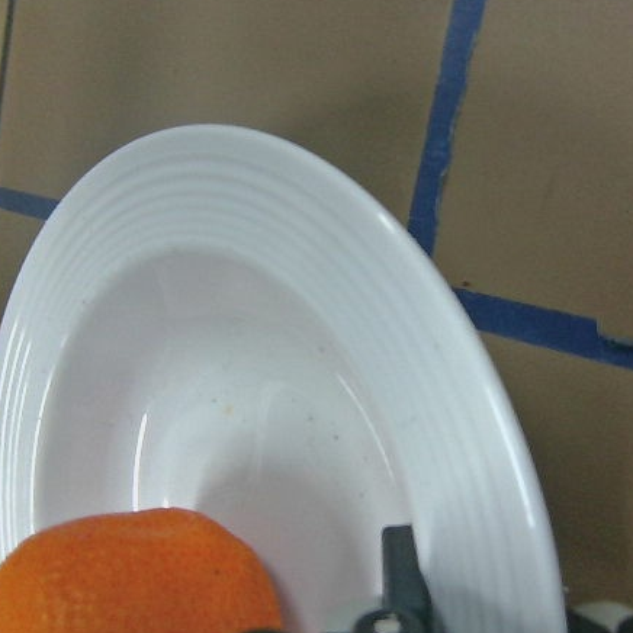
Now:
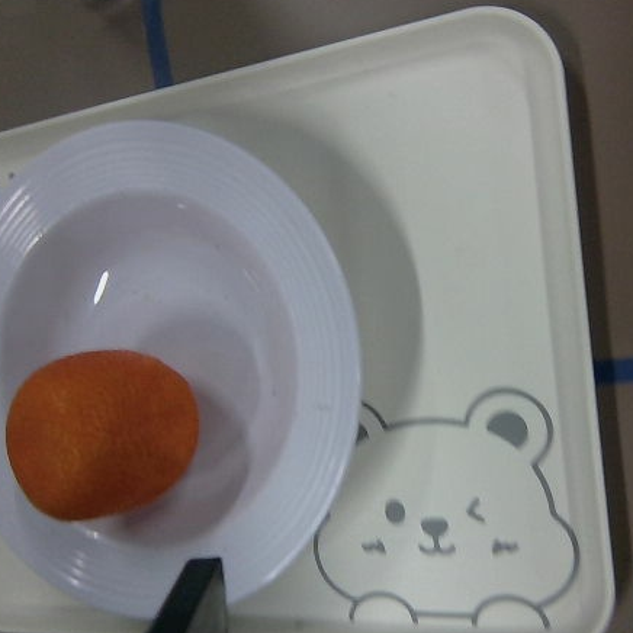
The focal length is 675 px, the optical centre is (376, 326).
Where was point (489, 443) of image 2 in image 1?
out of view
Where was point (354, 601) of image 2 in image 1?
out of view
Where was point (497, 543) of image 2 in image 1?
out of view
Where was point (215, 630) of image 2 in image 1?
on the gripper
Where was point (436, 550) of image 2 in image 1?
out of view
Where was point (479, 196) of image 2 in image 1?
out of view
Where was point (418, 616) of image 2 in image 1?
out of view
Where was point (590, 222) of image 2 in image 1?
out of view
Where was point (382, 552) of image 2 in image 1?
out of view
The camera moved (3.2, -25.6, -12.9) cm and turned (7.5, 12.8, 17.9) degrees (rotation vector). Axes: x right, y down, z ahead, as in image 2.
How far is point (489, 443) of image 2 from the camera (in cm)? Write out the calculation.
In image 1: out of view, so can't triangulate
Depth: about 27.9 cm
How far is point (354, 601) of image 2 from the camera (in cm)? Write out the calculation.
In image 1: out of view, so can't triangulate
Depth: about 29.7 cm
